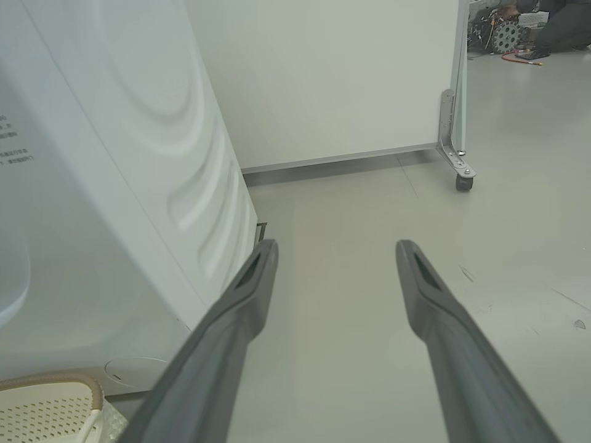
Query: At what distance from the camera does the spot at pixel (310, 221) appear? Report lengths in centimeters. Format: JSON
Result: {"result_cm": 83.9}
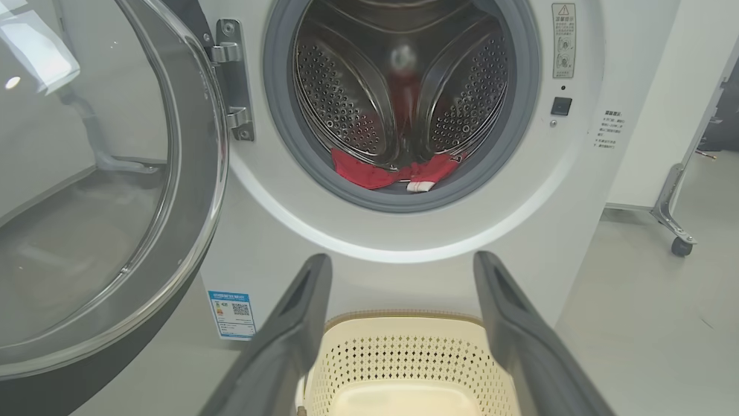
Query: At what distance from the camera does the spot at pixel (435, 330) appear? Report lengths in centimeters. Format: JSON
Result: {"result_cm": 54.5}
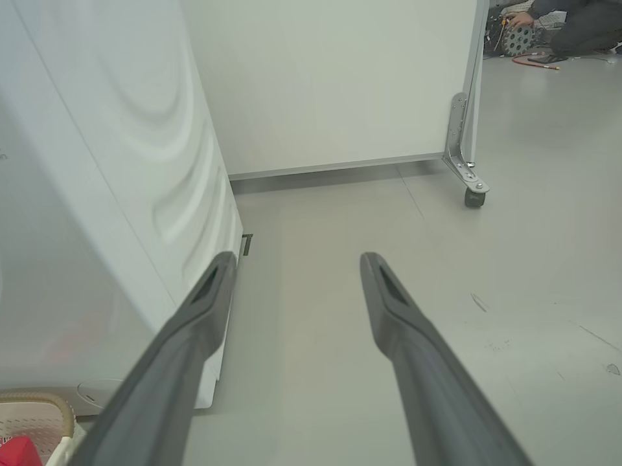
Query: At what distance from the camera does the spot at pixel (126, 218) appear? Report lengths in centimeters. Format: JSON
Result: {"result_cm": 29.4}
